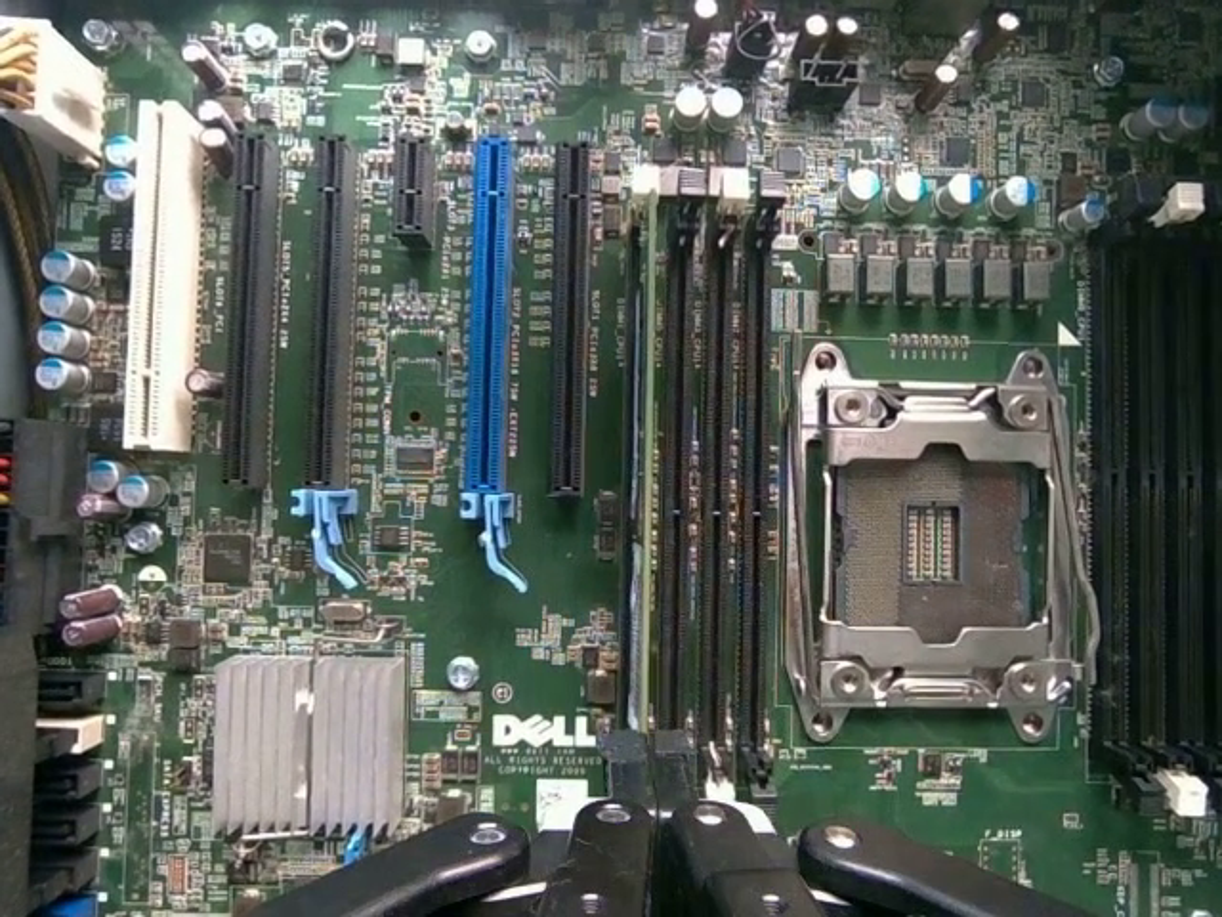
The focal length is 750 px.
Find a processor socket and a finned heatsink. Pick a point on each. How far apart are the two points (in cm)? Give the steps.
Processor socket: at (936, 524), depth ≈ 19.8 cm
Finned heatsink: at (306, 742), depth ≈ 18.7 cm
Offset in the image plane ≈ 17.1 cm
Depth offset = 19.8 − 18.7 = 1.1 cm
Distance = √(offset in the image plane² + depth offset²) = √(17.1² + 1.1²) = 17.1 cm
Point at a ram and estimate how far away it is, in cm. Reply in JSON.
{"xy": [646, 476], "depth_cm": 18.4}
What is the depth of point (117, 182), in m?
0.19
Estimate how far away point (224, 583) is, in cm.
19.5
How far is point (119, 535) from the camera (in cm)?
19.4
